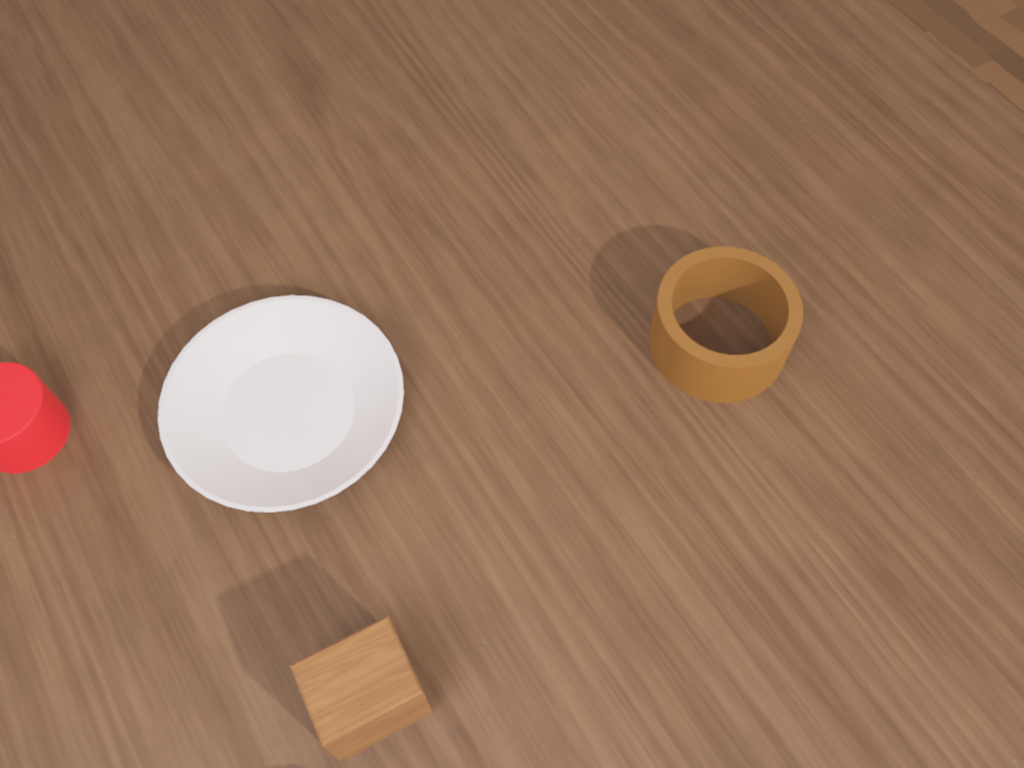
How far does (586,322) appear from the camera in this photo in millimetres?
675

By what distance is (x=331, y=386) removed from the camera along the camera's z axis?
64.8cm

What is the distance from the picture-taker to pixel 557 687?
0.56 metres

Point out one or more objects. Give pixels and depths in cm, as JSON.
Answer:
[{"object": "block", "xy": [360, 690], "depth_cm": 49.5}, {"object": "plate", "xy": [280, 403], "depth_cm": 64.2}]

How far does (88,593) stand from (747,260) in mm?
470

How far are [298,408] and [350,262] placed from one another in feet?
0.41

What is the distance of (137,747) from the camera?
1.780 ft

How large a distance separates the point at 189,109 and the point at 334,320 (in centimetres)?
25.6

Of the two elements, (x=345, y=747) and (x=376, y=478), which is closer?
(x=345, y=747)

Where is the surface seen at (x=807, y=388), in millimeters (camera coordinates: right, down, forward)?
(200, 3, 649)

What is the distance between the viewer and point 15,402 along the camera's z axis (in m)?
0.60

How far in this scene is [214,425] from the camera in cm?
63.3

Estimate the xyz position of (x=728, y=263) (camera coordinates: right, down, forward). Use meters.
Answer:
(0.146, -0.081, 0.648)

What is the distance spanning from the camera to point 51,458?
2.057 feet

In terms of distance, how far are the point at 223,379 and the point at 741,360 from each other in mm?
343

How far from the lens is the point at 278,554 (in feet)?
1.96

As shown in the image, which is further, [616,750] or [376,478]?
[376,478]

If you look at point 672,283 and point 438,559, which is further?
point 672,283
